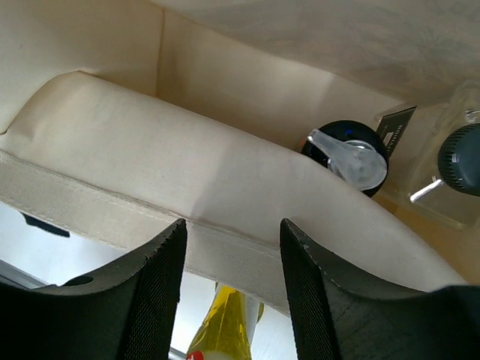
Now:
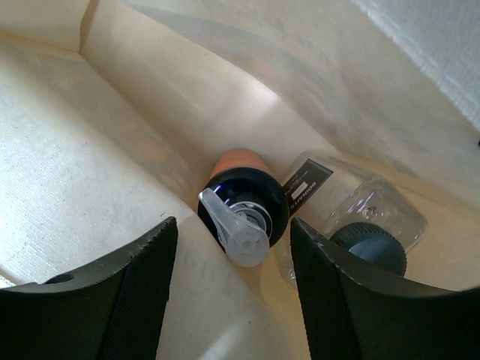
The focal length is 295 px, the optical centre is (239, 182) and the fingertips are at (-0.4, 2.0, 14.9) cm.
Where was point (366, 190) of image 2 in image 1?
[460, 97]
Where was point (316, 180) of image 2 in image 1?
[400, 123]
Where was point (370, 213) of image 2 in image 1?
[472, 115]
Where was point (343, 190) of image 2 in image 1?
[435, 109]
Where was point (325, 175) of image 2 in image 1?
[409, 113]
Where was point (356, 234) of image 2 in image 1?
[464, 133]
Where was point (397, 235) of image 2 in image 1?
out of view
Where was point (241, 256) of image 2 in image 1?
[361, 180]
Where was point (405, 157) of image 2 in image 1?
out of view
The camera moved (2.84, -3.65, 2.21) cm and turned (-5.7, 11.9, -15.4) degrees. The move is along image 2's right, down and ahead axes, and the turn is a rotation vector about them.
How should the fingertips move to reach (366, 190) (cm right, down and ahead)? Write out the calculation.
Match in image 1: (460, 97)
Lens distortion: small
Without the rotation = (460, 97) rotated by (5.7, -11.9, 15.4) degrees = (396, 126)
Disparity in y = 126 - 190 = -64 px
Pixels from centre = 126 - 182 = -56 px
Depth = (focal length × move down - pixels from centre × move ahead) / disparity = (295 × (-3.65) - (-56) × 2.21) / (-64) = (-1076.75 - (-123.76)) / (-64) = -952.99 / (-64) = 14.9 cm
Right of the camera = (x - centre x) × depth / focal length = (366 - 239) × 14.9 / 295 = 6.4 cm
Down from the camera = (y - centre y) × depth / focal length = (190 - 182) × 14.9 / 295 = 0.4 cm
From the fingertips = (right, down, depth) - fingertips = (6.4, 0.4, 14.9) - (-0.4, 2.0, 14.9) = (6.8, -1.6, 0.0) cm
Between the fingers? no
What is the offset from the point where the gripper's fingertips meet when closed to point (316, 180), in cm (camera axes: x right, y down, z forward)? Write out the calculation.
Match in image 1: (400, 123)
Lens distortion: small
Without the rotation = (400, 123) rotated by (5.7, -11.9, 15.4) degrees = (343, 133)
Disparity in y = 133 - 180 = -47 px
Pixels from centre = 133 - 182 = -49 px
Depth = (focal length × move down - pixels from centre × move ahead) / disparity = (295 × (-3.65) - (-49) × 2.21) / (-47) = (-1076.75 - (-108.29)) / (-47) = -968.46 / (-47) = 20.6 cm
Right of the camera = (x - centre x) × depth / focal length = (316 - 239) × 20.6 / 295 = 5.4 cm
Down from the camera = (y - centre y) × depth / focal length = (180 - 182) × 20.6 / 295 = -0.1 cm
From the fingertips = (right, down, depth) - fingertips = (5.4, -0.1, 20.6) - (-0.4, 2.0, 14.9) = (5.8, -2.1, 5.7) cm
Between the fingers? no
